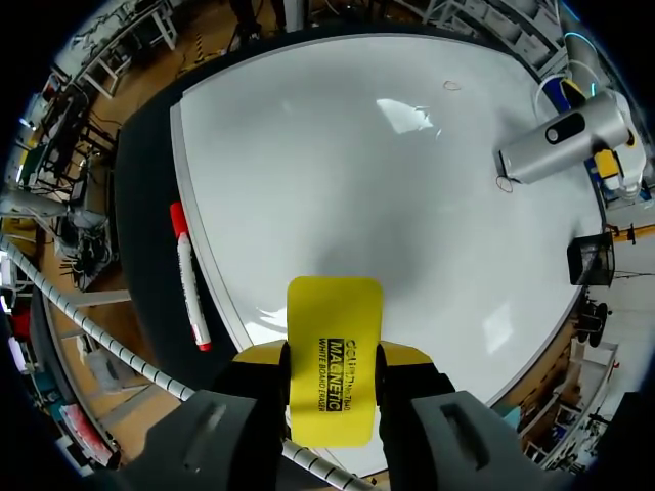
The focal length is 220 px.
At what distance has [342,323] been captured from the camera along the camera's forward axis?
10.0 centimetres

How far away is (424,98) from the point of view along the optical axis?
206mm

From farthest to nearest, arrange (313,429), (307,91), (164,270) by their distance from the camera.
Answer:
1. (307,91)
2. (164,270)
3. (313,429)

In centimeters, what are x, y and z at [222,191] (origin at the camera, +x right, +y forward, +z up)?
(-10.7, 18.4, 5.7)

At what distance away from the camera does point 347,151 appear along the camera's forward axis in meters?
0.193

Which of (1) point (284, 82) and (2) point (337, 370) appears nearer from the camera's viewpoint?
(2) point (337, 370)

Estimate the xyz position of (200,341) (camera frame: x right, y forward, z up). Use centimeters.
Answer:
(-12.7, 16.5, -8.7)

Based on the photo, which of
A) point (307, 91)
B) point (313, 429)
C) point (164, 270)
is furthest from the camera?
point (307, 91)

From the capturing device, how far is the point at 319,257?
0.183 meters

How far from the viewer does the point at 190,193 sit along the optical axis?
0.182 meters

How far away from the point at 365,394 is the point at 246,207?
0.175 meters

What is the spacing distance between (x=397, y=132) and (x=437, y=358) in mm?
239

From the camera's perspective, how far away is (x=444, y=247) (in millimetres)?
190

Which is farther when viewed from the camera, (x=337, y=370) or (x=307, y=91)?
(x=307, y=91)

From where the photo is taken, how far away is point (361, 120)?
19.8 cm

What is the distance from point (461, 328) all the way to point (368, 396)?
148mm

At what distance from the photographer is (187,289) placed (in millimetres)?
169

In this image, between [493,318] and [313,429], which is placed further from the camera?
[493,318]

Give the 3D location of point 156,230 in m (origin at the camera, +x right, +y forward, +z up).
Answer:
(-0.195, 0.178, 0.022)

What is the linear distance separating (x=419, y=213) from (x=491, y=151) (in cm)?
16.0

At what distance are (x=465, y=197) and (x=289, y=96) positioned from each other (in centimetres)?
22.6

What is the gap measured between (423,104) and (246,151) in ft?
0.705

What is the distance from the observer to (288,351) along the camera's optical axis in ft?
0.317
